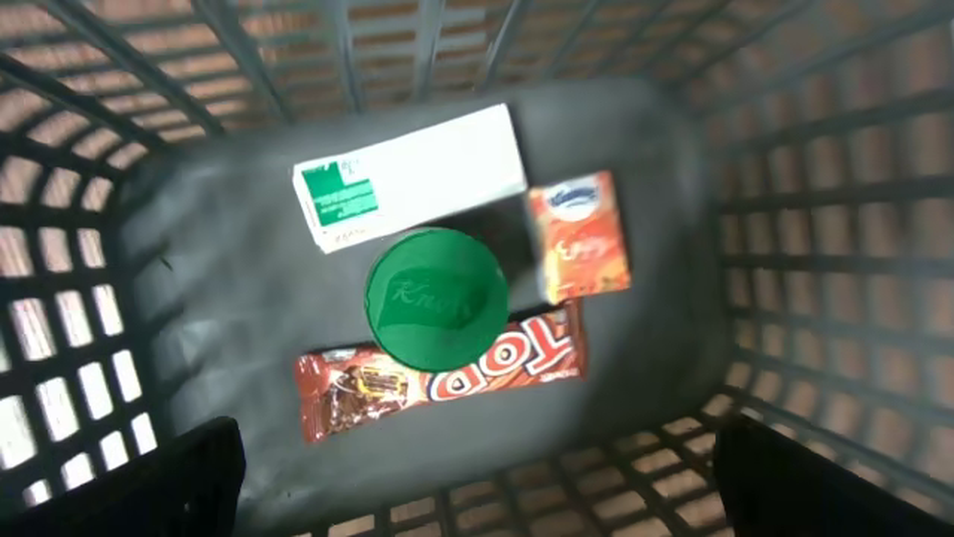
- If the robot exchanged the positions of the orange packet at pixel column 579, row 236 and the round green lid, would the orange packet at pixel column 579, row 236 appear on the right or left of the round green lid?
- left
- Swiping on a touchscreen showing this image from the round green lid straight over to the orange packet at pixel column 579, row 236, would the swipe go left or right?
- right
